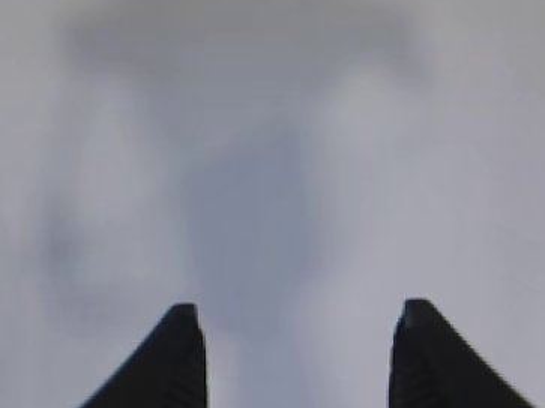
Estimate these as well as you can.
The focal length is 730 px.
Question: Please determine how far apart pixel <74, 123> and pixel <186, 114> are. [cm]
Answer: Approx. 5.5 cm

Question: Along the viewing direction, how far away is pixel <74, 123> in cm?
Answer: Approx. 36.6 cm

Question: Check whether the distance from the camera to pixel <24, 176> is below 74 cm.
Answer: Yes

